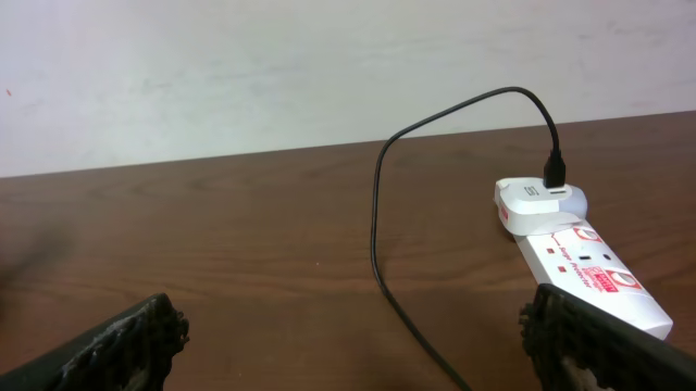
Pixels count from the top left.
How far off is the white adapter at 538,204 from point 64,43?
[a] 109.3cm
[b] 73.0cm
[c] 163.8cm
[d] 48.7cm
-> [b] 73.0cm
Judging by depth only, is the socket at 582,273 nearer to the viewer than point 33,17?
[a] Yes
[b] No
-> [a] Yes
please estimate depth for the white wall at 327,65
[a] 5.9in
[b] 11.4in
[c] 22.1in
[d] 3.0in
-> [c] 22.1in
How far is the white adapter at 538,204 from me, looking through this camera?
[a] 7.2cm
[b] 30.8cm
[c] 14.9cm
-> [b] 30.8cm
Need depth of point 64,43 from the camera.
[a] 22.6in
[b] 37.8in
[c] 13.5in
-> [a] 22.6in
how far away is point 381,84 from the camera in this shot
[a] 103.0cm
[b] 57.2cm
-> [b] 57.2cm
